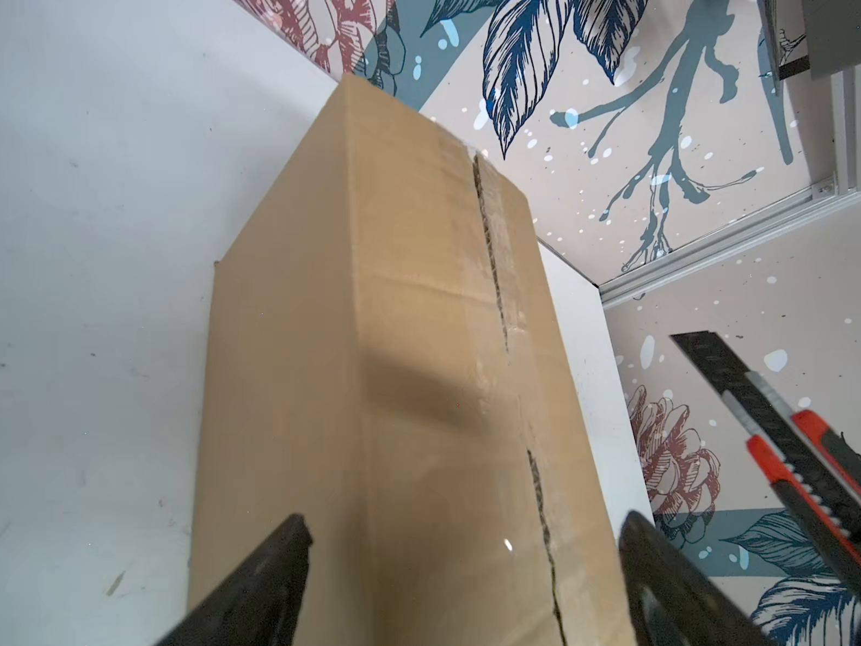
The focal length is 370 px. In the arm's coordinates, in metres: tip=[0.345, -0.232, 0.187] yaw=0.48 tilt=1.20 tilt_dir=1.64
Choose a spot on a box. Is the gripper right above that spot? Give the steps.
Box: at (393, 420)
Where the gripper would land: (425, 533)
Offset right in the image ≈ -0.013 m
Offset up in the image ≈ 0.026 m
Image right, in the arm's axes = (cos(yaw), sin(yaw)) = (cos(0.48), sin(0.48)) = (0.887, 0.462)
Image up, in the arm's axes = (-sin(yaw), cos(yaw)) = (-0.462, 0.887)
Move = offset right × image right + offset up × image up = -0.013 × (0.887, 0.462) + 0.026 × (-0.462, 0.887) = (-0.024, 0.017) m
Target = tip + move = (0.345, -0.232) + (-0.024, 0.017) = (0.321, -0.215) m
Length of the move = √((-0.024)² + 0.017²) = 0.029 m
Lined up (within 0.02 m)? 0.029 ≥ 0.02, so no
